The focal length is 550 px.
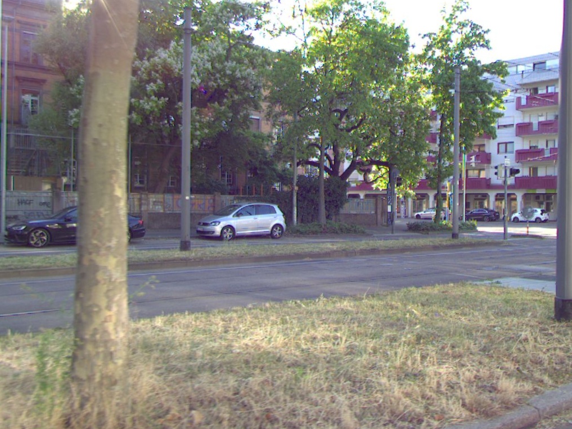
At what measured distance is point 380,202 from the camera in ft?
142

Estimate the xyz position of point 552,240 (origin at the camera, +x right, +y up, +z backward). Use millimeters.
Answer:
(3062, -285, -6227)

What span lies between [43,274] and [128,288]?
278 centimetres

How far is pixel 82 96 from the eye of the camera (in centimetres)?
283

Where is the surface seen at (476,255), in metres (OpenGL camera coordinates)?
(5.40, -1.12, -15.49)

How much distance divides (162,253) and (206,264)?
1.13 meters

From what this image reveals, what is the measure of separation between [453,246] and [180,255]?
964cm

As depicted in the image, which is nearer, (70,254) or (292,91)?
(70,254)

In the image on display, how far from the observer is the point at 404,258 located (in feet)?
48.8

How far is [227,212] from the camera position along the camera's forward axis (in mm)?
23826

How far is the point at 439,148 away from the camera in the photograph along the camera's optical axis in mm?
32594

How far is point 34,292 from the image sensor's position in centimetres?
931

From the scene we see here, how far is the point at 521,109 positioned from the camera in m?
59.4

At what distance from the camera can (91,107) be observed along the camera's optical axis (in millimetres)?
2868

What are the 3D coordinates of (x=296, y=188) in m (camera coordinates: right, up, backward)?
(0.65, 1.49, -32.02)

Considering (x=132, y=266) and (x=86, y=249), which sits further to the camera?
(x=132, y=266)

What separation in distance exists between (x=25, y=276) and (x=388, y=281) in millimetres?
6976

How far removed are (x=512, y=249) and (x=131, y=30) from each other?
16.7m

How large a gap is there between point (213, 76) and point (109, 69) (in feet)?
80.9

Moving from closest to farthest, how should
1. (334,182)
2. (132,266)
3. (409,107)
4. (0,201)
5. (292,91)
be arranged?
1. (132,266)
2. (0,201)
3. (292,91)
4. (409,107)
5. (334,182)

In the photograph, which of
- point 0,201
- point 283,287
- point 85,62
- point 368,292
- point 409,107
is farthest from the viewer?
point 409,107

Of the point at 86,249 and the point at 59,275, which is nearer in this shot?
the point at 86,249

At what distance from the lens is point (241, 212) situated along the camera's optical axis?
24.1m
